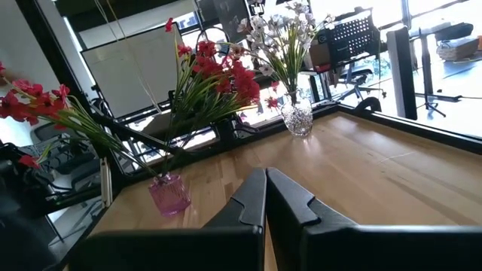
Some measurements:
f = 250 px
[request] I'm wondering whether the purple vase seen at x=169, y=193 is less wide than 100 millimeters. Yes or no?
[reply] Yes.
